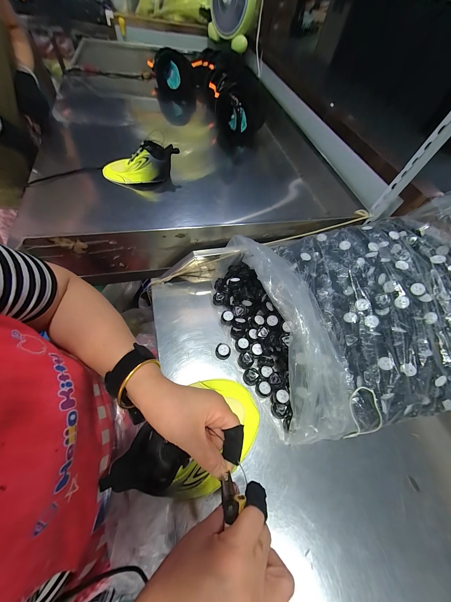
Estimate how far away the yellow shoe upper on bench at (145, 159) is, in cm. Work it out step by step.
Endpoints: (102, 168), (171, 166)
True size ≈ 19.1 cm
Size in the image = √((171 - 102)² + (168 - 166)²) = 69 px
Focal length ≈ 210 px
Distance from the camera = focal length · true size / size in the image = 210 · 19.1 / 69 = 58.1 cm
